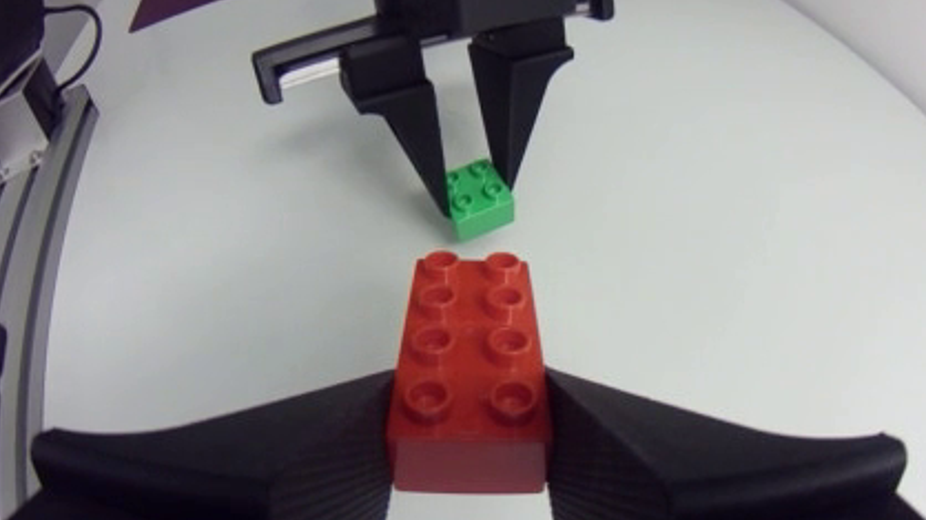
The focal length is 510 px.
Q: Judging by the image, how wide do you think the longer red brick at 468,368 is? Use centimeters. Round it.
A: Roughly 3 centimeters.
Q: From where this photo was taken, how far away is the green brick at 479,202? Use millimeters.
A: Roughly 244 millimeters.
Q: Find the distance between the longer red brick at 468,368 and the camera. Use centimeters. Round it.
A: Roughly 11 centimeters.
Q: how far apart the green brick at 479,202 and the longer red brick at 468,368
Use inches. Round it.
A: Roughly 6 inches.
